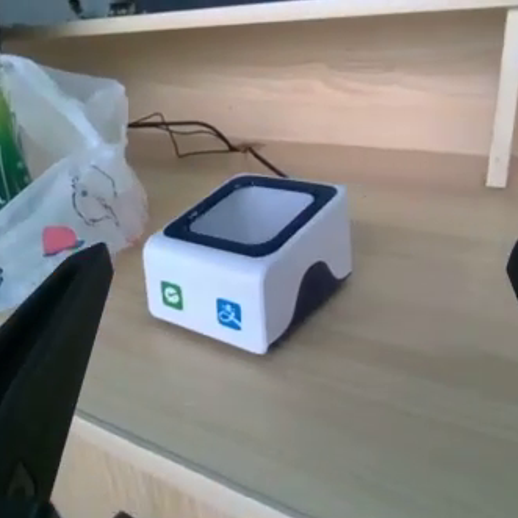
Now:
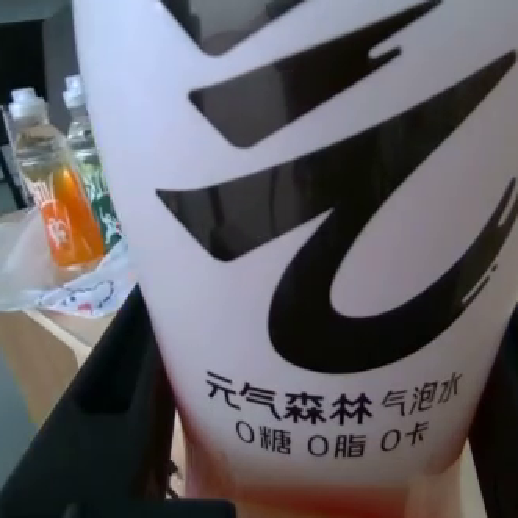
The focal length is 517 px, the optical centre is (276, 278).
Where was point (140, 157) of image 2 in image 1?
out of view
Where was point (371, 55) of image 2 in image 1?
out of view
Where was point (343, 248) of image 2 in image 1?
out of view
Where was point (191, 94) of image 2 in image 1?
out of view
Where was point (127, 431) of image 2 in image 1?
on the gripper
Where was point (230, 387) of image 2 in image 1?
out of view
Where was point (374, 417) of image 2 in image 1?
out of view
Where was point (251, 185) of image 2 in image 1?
out of view
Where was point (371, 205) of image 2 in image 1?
out of view
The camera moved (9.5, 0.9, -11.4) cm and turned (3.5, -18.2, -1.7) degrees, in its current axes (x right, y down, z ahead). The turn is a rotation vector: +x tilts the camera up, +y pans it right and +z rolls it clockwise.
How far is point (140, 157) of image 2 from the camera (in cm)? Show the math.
Match in image 1: out of view, so can't triangulate
Estimated depth ≈ 6.1 cm
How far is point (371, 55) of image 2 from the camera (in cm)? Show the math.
Match in image 1: out of view, so can't triangulate
Estimated depth ≈ 4.9 cm
